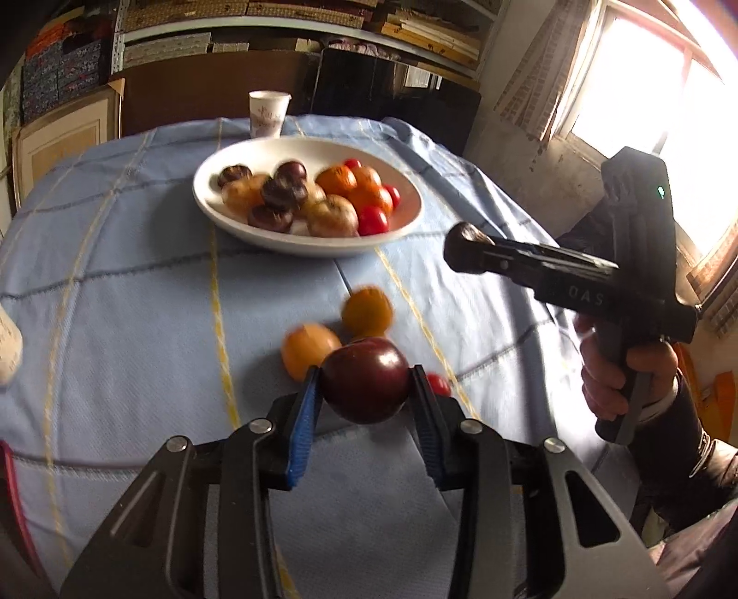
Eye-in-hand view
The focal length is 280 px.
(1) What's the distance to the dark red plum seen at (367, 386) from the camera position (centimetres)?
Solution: Approx. 10.4 centimetres
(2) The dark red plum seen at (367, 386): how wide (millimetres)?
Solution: Approx. 37 millimetres
